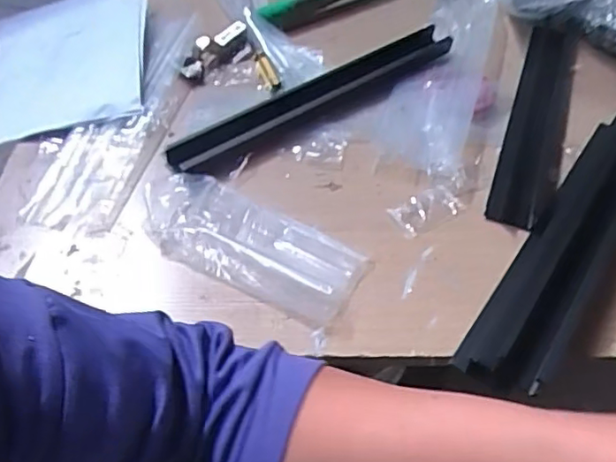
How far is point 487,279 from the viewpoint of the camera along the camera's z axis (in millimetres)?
518

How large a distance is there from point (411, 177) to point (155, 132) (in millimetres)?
278

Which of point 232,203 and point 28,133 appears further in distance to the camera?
point 28,133

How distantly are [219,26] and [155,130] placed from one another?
19.5cm

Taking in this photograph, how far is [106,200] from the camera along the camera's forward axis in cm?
57.2

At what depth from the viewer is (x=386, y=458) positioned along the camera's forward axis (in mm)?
281

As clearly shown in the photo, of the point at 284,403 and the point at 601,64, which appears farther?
the point at 601,64

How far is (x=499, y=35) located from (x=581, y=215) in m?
0.361

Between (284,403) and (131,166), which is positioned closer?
(284,403)

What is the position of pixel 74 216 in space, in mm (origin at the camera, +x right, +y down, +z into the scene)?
(-218, -13, 561)

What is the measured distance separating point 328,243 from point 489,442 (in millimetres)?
297

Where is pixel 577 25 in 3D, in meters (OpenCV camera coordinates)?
(0.362, -0.277, 0.806)

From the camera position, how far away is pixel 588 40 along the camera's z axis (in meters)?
0.796

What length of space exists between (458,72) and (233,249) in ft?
1.283

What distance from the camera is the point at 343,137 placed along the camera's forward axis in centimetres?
65.3

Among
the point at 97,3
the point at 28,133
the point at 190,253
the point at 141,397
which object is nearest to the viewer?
the point at 141,397

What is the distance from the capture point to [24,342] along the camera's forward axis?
0.248m

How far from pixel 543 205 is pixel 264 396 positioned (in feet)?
1.273

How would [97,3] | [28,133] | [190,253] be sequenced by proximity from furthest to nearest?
[97,3] > [28,133] > [190,253]

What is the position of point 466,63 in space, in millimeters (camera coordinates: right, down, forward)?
(197, -209, 748)

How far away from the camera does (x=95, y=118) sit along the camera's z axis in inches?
25.53

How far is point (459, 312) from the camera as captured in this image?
496 millimetres

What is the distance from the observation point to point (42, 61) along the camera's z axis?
75.5 cm
